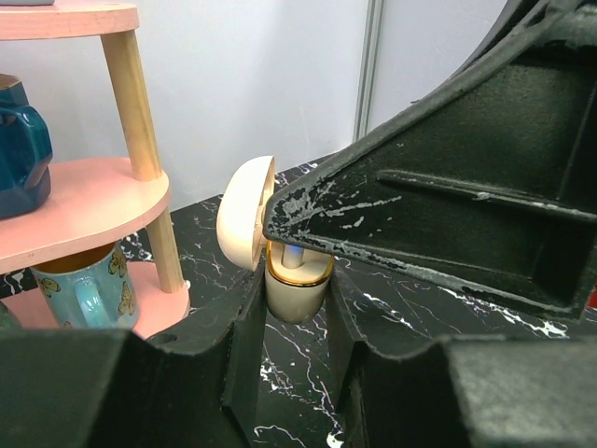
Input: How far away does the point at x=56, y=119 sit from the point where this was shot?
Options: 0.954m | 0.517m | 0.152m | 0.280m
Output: 0.517m
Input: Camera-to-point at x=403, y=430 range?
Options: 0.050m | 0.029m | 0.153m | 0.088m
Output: 0.050m
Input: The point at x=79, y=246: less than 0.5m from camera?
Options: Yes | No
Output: Yes
